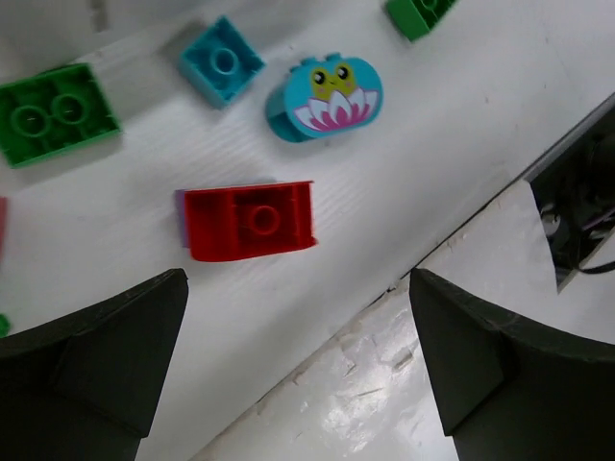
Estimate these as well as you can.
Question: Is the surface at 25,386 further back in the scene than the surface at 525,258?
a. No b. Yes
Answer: a.

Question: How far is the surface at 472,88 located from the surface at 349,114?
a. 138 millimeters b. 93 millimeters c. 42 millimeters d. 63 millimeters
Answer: a.

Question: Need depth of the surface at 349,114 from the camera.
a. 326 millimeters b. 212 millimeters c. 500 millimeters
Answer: b.

